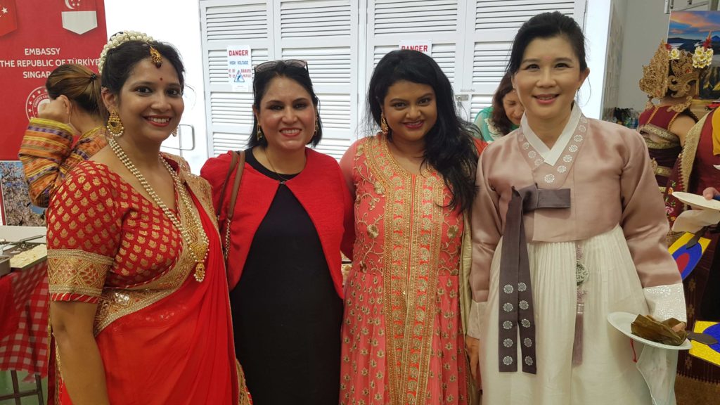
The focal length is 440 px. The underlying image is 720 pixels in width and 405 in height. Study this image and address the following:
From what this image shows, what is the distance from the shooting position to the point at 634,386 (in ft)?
4.01

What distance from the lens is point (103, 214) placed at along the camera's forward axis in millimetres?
991

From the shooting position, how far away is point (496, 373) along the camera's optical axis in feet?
4.24

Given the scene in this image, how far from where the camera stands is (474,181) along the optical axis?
1424 mm

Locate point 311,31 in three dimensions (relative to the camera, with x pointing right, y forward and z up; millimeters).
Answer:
(-425, 3904, 1505)

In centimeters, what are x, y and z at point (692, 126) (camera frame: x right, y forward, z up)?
(193, 257, 44)

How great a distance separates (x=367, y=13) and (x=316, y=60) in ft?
1.98

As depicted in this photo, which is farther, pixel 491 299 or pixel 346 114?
pixel 346 114

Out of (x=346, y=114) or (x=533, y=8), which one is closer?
(x=533, y=8)

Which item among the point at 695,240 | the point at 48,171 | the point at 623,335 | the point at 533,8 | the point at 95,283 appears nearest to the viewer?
the point at 95,283

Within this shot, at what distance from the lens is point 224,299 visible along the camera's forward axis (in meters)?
1.28

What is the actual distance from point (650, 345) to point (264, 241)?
1090 millimetres

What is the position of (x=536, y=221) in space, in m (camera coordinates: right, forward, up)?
(0.49, 1.23, -0.05)

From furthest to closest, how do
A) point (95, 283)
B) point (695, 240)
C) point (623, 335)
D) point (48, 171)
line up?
point (695, 240) → point (48, 171) → point (623, 335) → point (95, 283)

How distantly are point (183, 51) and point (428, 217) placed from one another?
383 centimetres

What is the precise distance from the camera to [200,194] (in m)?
1.31

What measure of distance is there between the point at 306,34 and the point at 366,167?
2.83 m

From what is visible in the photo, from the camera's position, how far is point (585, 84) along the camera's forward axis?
3180 millimetres

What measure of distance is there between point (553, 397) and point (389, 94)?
1015mm

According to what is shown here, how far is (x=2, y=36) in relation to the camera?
2914 mm

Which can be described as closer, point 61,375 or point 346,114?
point 61,375

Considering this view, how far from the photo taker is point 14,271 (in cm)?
183

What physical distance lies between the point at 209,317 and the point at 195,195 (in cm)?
35
